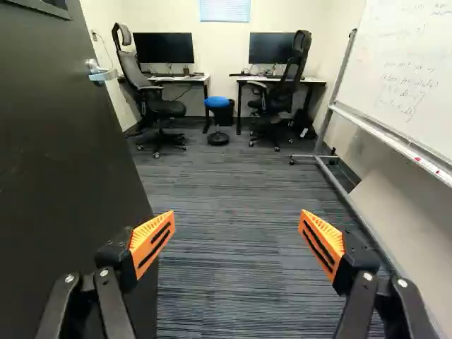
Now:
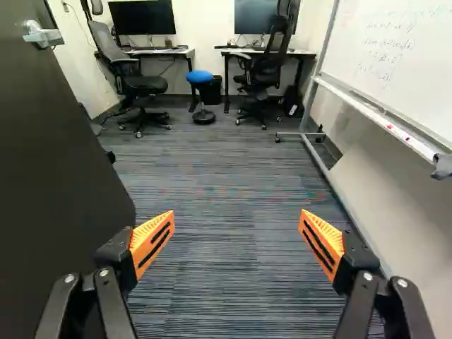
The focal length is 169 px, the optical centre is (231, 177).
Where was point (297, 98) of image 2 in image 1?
[308, 121]
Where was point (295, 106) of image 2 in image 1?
[306, 129]
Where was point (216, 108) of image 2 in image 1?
[229, 129]
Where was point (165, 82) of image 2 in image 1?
[183, 106]
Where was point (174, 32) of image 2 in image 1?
[192, 61]
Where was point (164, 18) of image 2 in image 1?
[184, 48]
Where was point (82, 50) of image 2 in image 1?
hidden
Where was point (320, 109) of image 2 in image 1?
[332, 132]
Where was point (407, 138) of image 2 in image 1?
[437, 171]
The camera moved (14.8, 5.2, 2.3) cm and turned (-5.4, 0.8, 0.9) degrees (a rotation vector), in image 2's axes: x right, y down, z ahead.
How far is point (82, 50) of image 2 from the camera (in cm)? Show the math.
Match in image 1: hidden, so can't triangulate
Depth by eye: about 201.6 cm
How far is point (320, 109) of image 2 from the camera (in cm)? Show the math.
Match in image 1: (332, 132)
Lens distortion: small
Without the rotation = (332, 132) rotated by (5.4, -0.8, -0.9) degrees = (331, 113)
Disparity in x = 331 - 320 = 11 px
Pixels from centre = 331 - 231 = 100 px
Depth = (focal length * move right - pixels from centre * move ahead) / disparity = (169 * 14.8 - 100 * 2.3) / 11 = (2501.2 - 230) / 11 = 2271.2 / 11 = 206.5 cm
